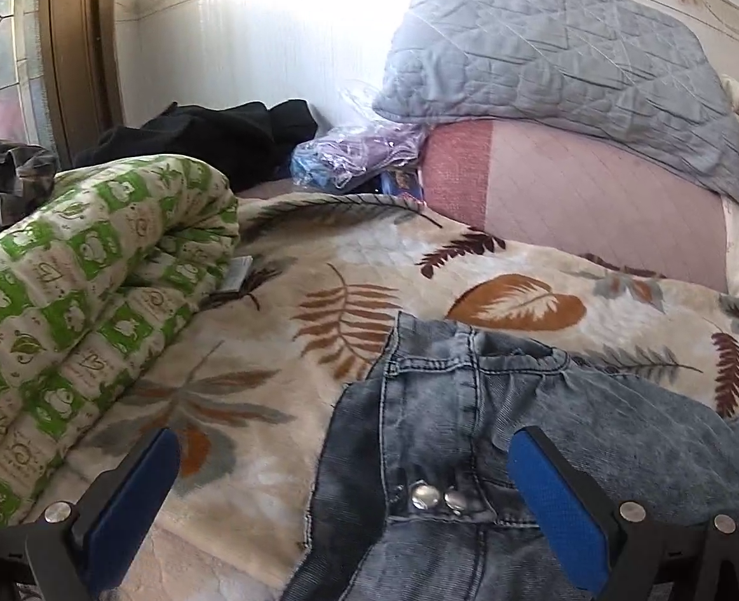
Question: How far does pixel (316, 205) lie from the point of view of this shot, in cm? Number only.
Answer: 48.4

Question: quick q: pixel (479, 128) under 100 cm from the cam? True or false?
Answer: True.

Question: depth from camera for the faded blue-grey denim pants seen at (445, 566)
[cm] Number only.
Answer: 16.4

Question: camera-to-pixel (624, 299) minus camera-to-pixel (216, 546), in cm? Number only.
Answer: 25.0

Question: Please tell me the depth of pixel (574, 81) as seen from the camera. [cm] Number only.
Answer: 41.9

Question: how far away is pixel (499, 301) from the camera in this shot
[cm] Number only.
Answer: 40.8

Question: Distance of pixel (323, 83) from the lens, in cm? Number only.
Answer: 77.3

